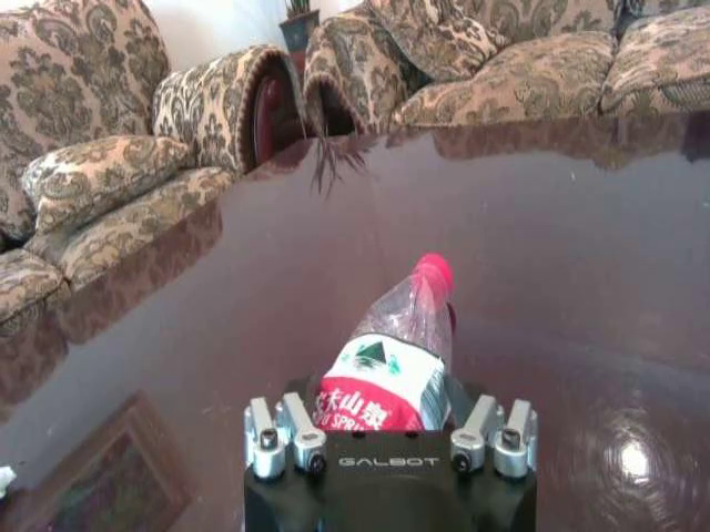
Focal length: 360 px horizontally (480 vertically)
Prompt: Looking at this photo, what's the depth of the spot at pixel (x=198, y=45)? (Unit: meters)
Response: 1.952 meters

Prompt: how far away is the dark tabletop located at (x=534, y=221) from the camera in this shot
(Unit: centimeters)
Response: 38.7 centimeters

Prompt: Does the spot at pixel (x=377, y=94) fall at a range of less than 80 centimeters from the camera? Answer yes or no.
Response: No

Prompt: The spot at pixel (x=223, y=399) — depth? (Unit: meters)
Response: 0.311 meters

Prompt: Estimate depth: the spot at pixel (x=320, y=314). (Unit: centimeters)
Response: 36.4 centimeters

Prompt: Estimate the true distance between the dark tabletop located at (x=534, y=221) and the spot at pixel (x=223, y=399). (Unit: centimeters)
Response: 33.9 centimeters

